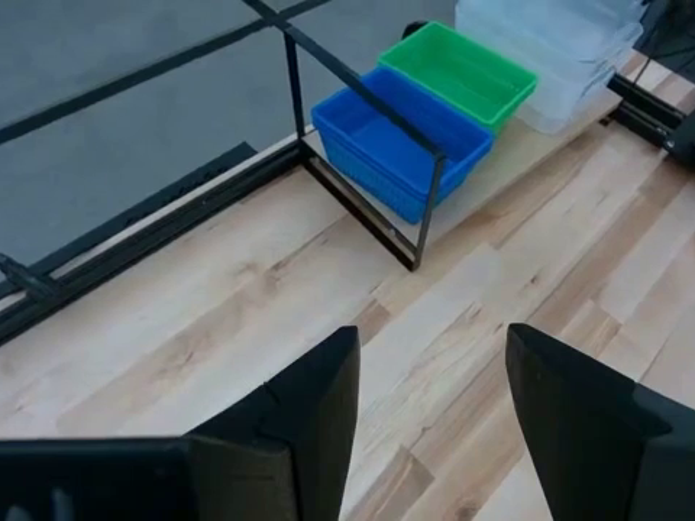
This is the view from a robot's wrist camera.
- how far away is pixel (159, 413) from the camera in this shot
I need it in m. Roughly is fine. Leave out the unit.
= 0.43
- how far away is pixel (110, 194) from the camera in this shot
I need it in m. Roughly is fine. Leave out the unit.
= 1.66
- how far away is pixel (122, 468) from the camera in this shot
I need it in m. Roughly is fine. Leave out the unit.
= 0.04
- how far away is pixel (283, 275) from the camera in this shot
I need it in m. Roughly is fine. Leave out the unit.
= 0.51
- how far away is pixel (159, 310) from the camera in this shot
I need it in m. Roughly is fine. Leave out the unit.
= 0.48
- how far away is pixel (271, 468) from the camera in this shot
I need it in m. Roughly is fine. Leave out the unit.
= 0.05
